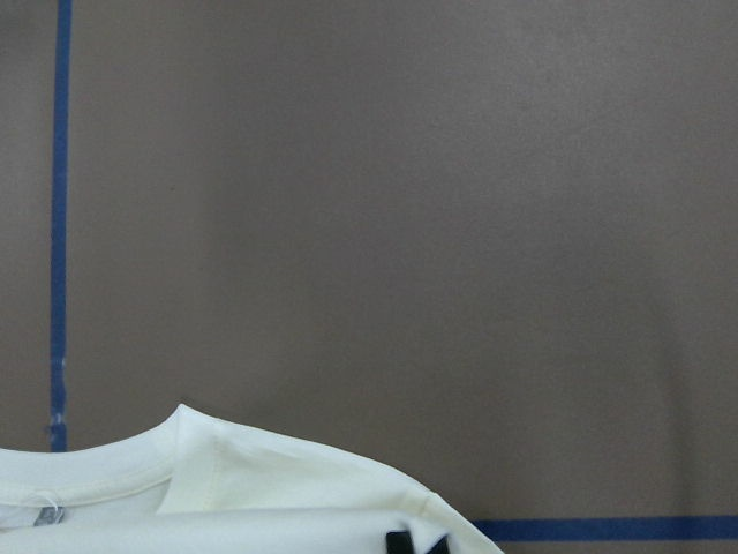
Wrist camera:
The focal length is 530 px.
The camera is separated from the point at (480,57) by 28.4 cm.
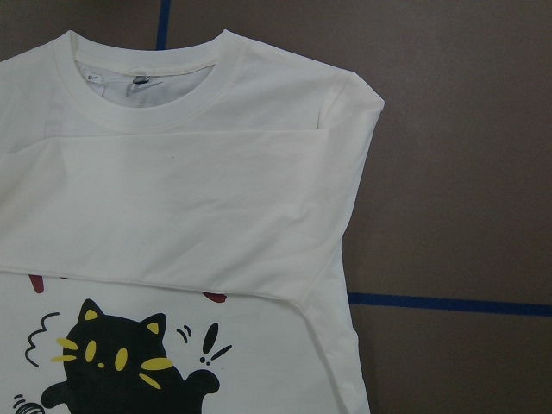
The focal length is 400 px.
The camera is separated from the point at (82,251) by 37.8 cm.
